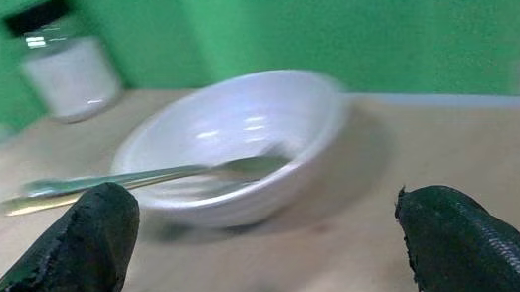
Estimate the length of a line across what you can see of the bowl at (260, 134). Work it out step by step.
Actual size ≈ 14.2 cm
Edges: (146, 208), (338, 84)
Apparent size = √((338 − 146)² + (208 − 84)²) = 229 px
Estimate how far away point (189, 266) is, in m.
0.25
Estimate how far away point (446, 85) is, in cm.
29.6
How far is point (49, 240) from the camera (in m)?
0.07
